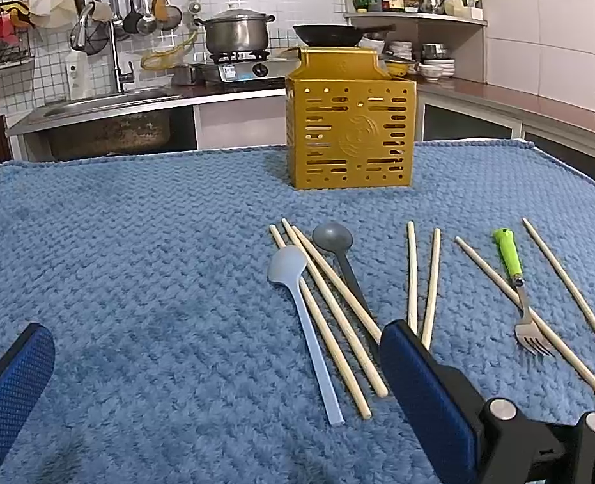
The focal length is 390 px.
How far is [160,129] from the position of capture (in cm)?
124.6

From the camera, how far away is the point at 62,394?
0.19 m

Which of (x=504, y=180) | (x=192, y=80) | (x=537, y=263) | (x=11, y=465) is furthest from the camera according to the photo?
(x=192, y=80)

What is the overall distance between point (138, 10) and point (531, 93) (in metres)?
1.81

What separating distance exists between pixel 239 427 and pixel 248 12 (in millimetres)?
1474

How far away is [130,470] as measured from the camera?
0.15 m

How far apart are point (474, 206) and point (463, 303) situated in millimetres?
194

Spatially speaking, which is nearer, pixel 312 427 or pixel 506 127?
pixel 312 427

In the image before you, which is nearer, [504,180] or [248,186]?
[248,186]

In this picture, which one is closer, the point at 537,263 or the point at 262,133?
the point at 537,263

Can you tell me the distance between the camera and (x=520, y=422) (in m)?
0.07

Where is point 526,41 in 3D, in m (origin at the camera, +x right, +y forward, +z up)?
(1.133, 1.453, 0.878)

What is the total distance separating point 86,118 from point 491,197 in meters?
1.10

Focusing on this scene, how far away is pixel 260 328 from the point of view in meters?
0.26

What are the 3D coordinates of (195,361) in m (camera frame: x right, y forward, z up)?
(-0.059, 0.225, -0.073)

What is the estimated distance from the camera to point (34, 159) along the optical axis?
1.02m

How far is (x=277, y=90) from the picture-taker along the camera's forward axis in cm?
126.2

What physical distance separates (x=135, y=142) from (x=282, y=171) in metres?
0.89

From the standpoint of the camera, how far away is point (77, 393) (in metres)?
0.19

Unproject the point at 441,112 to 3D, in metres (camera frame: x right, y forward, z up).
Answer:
(0.587, 1.425, 0.487)

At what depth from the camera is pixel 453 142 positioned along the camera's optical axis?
68.4 centimetres

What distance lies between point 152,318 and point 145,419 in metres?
0.09

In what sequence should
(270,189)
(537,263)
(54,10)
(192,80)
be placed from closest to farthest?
(537,263) < (270,189) < (54,10) < (192,80)
